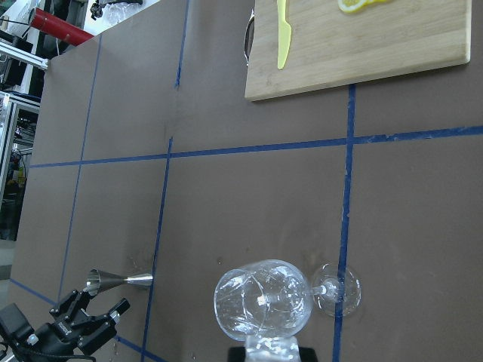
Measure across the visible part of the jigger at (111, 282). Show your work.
Physical span ≈ 12.5 cm
Opposite edges: (86, 282), (152, 282)
Span in the image = 152 - 86 = 66 px
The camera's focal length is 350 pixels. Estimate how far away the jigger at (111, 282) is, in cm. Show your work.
Distance = focal length × physical span / span in the image = 350 × 12.5 / 66 = 66.3 cm
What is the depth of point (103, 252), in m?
0.85
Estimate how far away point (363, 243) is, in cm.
45.0
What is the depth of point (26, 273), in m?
1.13
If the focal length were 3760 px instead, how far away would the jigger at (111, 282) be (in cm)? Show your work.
Distance = focal length × physical span / span in the image = 3760 × 12.5 / 66 = 712.1 cm
